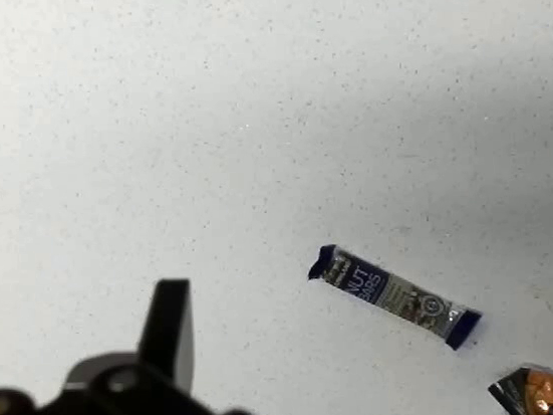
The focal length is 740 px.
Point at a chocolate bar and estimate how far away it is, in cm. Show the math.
Pixel: (400, 299)
Endpoints: (317, 258), (471, 333)
Size in the image = sqrt((471 - 317)^2 + (333 - 258)^2) = 171 px
Physical size: about 16.5 cm
Distance = focal length * physical size / size in the image = 740 * 16.5 / 171 = 71.4 cm
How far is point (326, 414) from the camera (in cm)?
79.3
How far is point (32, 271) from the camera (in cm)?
82.4
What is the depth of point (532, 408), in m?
0.729
